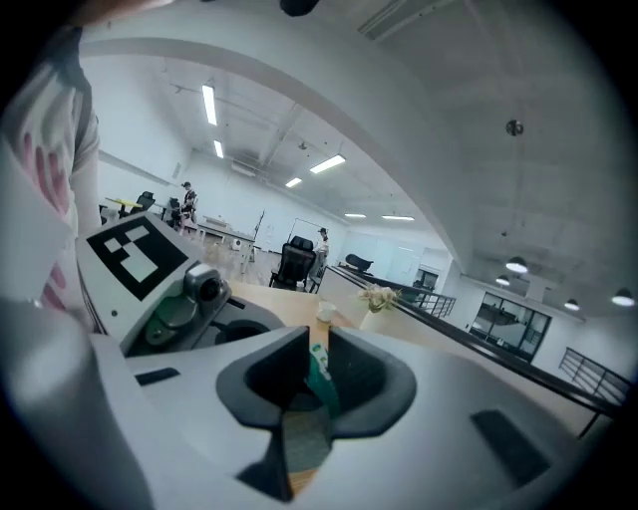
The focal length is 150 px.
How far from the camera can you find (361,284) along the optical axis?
0.925m

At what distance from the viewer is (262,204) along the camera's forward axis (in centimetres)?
519.0

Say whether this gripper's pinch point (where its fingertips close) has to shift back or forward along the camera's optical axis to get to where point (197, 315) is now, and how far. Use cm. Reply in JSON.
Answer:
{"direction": "back", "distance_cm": 3.2}

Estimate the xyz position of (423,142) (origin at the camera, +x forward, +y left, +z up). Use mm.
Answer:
(1391, -1299, 1344)

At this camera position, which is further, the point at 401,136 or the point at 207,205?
the point at 207,205

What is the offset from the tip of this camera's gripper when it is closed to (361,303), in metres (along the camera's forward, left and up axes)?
(0.761, -0.269, -0.268)

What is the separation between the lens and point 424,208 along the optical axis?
6.112 feet

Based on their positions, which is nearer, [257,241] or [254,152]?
[254,152]

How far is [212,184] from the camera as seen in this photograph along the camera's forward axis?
430.9 cm

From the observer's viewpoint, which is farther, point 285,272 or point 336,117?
point 285,272

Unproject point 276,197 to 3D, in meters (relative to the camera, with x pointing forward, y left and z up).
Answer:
(5.348, 1.577, 2.007)

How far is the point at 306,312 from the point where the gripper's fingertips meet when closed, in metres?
0.796

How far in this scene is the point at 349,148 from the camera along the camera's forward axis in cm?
296.8

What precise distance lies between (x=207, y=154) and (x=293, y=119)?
376.5cm

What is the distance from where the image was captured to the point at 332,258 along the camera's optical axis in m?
5.808

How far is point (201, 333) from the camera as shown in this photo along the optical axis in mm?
70

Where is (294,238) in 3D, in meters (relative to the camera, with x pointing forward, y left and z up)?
(2.189, 0.355, 0.183)

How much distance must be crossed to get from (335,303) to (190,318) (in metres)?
1.053

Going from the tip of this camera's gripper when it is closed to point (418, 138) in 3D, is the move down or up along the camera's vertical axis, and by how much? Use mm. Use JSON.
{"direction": "up", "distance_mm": 1387}

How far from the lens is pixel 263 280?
3093 millimetres

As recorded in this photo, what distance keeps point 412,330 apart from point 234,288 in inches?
37.54

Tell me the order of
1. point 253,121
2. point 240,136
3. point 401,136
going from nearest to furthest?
point 401,136, point 253,121, point 240,136

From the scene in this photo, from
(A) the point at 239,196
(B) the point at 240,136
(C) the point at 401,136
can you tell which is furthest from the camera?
(A) the point at 239,196

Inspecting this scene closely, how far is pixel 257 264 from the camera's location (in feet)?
13.295

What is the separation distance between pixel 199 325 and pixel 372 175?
4.405m

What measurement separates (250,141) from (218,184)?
1.929 meters

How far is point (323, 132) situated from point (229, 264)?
3686mm
